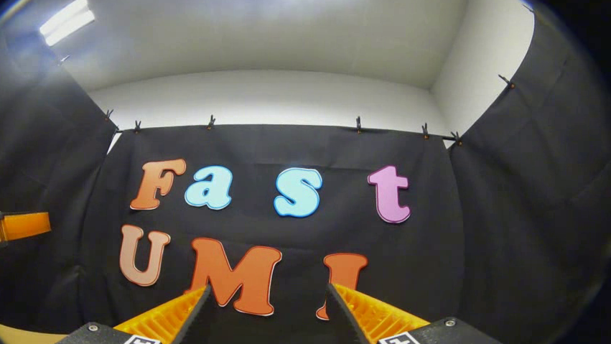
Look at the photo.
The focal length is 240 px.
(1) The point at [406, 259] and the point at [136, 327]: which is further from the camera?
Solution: The point at [406, 259] lies farther out.
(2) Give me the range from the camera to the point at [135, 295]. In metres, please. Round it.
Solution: It's roughly 0.58 m from the lens.
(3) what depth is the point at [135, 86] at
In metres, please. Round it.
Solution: About 1.89 m.
